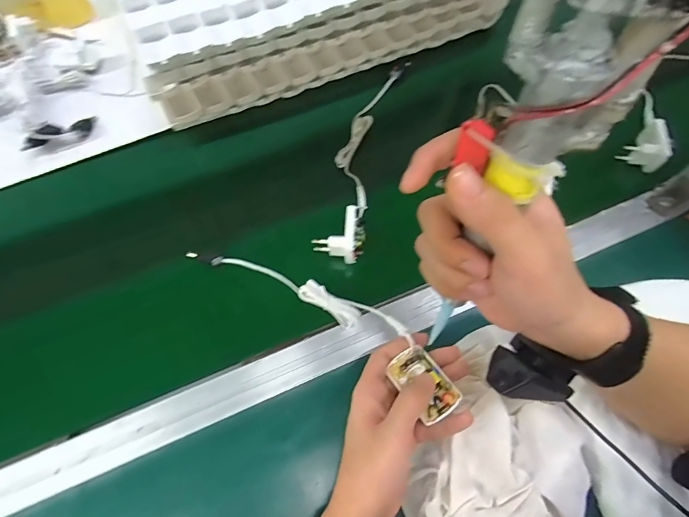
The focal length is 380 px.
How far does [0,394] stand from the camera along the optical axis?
1.840 feet

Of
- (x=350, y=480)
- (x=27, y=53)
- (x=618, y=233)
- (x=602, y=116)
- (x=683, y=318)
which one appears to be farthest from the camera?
(x=27, y=53)

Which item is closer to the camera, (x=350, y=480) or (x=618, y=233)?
(x=350, y=480)

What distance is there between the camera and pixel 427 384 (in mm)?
302

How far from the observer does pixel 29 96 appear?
1.744ft

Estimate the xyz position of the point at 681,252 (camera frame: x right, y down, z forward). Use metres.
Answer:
(0.379, -0.007, 0.425)

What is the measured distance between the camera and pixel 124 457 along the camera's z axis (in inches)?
13.71

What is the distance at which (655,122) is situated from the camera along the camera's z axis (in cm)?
48.3

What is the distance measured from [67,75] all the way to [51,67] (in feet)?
0.094

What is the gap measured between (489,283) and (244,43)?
0.429 meters

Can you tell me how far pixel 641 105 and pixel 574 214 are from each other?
0.167 m

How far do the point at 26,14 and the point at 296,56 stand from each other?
0.455 m

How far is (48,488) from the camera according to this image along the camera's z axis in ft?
1.091

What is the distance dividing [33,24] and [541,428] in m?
0.873

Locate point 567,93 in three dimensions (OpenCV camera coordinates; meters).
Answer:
(0.079, -0.058, 0.134)

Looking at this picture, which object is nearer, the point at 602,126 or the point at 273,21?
the point at 602,126

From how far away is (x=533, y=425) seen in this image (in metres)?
0.312

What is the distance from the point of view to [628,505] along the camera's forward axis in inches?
12.18

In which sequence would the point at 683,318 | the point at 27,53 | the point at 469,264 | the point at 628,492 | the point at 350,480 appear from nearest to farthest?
the point at 469,264, the point at 350,480, the point at 628,492, the point at 683,318, the point at 27,53

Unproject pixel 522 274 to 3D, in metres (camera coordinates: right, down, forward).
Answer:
(0.085, 0.008, 0.181)

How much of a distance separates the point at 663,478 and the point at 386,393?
0.774ft

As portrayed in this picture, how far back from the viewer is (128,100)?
539 millimetres

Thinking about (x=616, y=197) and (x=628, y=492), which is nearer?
(x=628, y=492)
